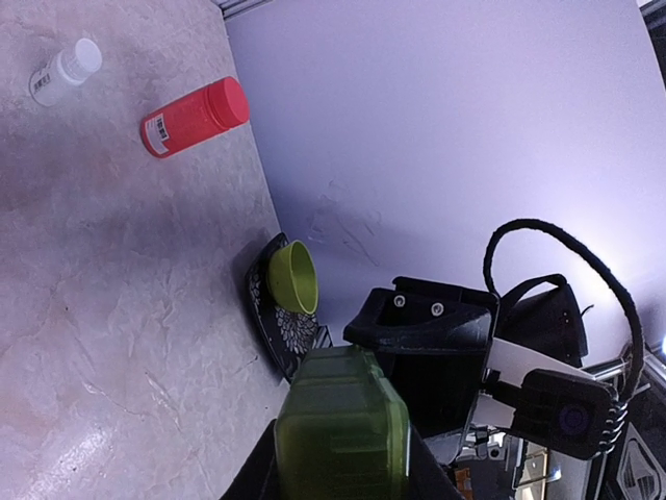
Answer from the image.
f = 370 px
Would an arrow drawn from the gripper pointing toward the small white bottle at pixel column 75, row 63 aim to the right or left? Answer: left
If a person described the small white bottle at pixel column 75, row 63 as being to the left of the red-orange bottle at pixel column 215, row 108 here, did they get it right? Answer: yes
Which direction, right or left, do you sweep the red-orange bottle at pixel column 215, row 108 to get it closer to the gripper, as the camera sees it? Answer: right
Which of the red-orange bottle at pixel column 215, row 108 or the small white bottle at pixel column 75, row 63 would a ball rolled straight from the camera at constant speed take longer to hit, if aimed at each in turn? Answer: the red-orange bottle
